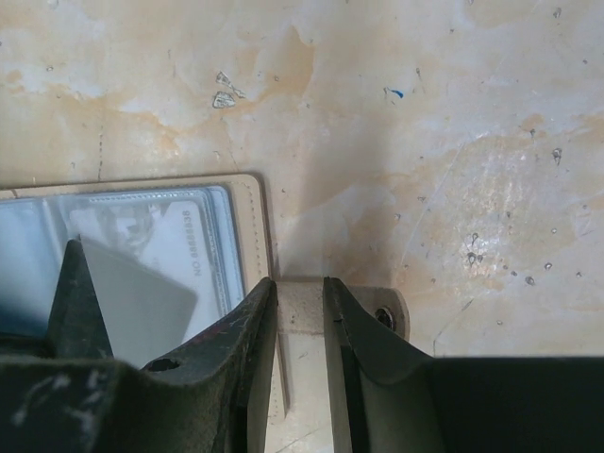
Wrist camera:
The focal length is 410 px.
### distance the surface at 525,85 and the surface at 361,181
5.8 cm.

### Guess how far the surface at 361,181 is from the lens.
14.0 cm.

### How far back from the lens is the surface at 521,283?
13.8 cm.

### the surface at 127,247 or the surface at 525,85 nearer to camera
The surface at 525,85.

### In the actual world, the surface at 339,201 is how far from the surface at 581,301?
9.0 cm.

